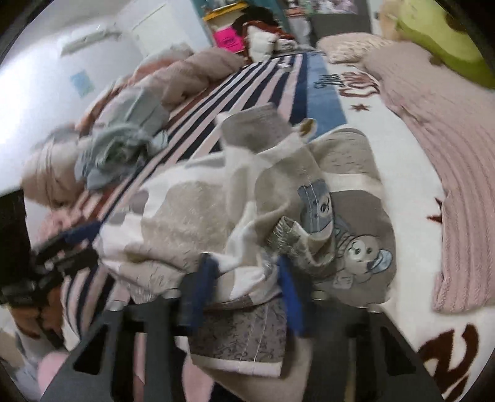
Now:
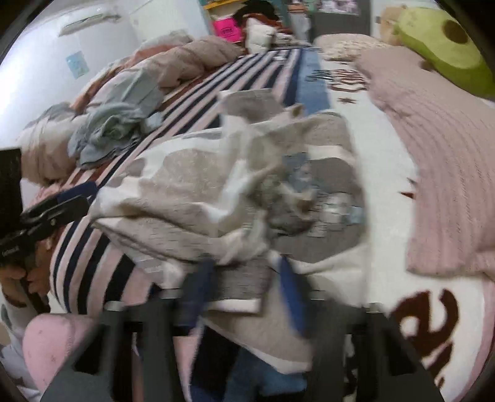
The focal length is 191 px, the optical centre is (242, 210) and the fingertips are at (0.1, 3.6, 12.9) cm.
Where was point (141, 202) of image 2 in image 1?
[145, 248]
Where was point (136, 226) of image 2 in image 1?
[140, 271]
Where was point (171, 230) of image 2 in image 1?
[176, 276]
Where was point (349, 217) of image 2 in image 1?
[376, 264]
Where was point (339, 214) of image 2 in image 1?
[366, 261]
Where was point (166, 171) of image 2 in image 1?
[169, 208]
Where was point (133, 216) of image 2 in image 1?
[136, 260]
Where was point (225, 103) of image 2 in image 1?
[226, 130]
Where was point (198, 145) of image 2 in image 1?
[202, 176]
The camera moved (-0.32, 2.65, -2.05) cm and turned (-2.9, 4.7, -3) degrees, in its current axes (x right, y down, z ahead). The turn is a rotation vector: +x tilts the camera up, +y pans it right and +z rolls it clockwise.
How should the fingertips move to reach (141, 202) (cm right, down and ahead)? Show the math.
In image 1: (145, 248)
Lens distortion: too large to triangulate
Depth by eye ≈ 14.5 cm
Right of the camera ≈ -8.5 cm
Down from the camera ≈ -0.7 cm
From the fingertips = (right, down, depth) − fingertips = (-8.5, -0.7, 14.5) − (0.1, 3.6, 12.9) = (-8.6, -4.3, 1.6) cm
Between the fingers? no
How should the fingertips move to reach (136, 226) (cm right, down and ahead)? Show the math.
In image 1: (140, 271)
Lens distortion: too large to triangulate
Depth by eye ≈ 14.1 cm
Right of the camera ≈ -8.8 cm
Down from the camera ≈ 1.4 cm
From the fingertips = (right, down, depth) − fingertips = (-8.8, 1.4, 14.1) − (0.1, 3.6, 12.9) = (-8.9, -2.2, 1.2) cm
Between the fingers? no
